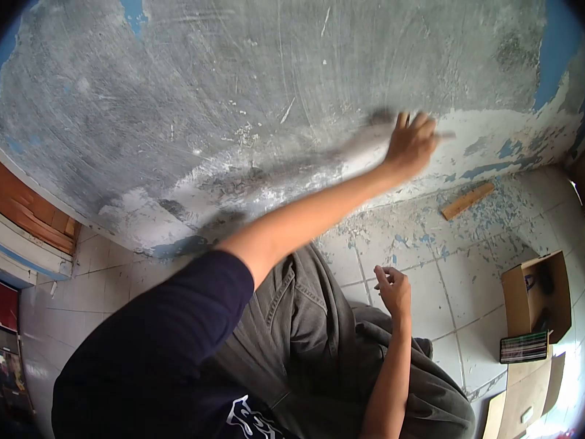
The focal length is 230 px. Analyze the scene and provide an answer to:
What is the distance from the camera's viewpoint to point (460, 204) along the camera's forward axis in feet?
1.814

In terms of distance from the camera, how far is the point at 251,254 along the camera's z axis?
0.240 m

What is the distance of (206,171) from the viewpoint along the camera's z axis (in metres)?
0.387

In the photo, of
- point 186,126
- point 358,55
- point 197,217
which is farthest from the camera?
point 197,217

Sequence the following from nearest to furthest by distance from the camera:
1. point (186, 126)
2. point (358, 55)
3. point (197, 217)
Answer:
point (358, 55) → point (186, 126) → point (197, 217)

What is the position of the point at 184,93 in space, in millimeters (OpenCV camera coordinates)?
(-143, -167, 240)

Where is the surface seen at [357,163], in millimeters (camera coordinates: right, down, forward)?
(131, -114, 434)

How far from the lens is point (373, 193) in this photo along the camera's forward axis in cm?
29.6

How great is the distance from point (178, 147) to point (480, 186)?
2.781 feet

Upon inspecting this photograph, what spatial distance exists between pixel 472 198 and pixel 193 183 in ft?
2.561

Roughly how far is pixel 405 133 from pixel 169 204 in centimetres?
48.3

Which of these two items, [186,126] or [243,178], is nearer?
[186,126]

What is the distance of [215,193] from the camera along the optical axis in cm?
44.9

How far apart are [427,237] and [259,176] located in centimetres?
46.7

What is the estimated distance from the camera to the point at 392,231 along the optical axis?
22.56 inches

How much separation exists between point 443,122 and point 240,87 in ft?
1.230

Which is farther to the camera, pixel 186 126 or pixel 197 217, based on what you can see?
pixel 197 217

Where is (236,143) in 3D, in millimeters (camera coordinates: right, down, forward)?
(-91, -124, 343)

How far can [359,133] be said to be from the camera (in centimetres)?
36.3

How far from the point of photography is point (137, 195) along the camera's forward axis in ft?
1.299

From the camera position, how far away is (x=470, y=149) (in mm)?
423

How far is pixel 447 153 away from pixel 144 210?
2.384 ft

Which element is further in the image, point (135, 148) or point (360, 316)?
point (360, 316)
